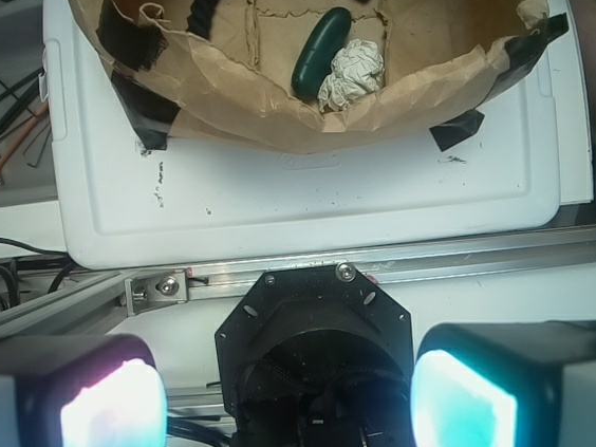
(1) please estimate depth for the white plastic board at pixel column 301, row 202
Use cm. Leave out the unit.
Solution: 24.8
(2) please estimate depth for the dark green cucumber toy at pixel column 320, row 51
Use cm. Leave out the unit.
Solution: 20.4
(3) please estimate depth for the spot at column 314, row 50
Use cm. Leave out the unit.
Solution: 20.4
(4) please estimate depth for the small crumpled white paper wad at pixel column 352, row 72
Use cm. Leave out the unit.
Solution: 19.2
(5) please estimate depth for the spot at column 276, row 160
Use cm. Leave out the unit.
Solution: 24.7
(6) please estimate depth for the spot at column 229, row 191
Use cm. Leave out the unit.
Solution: 24.6
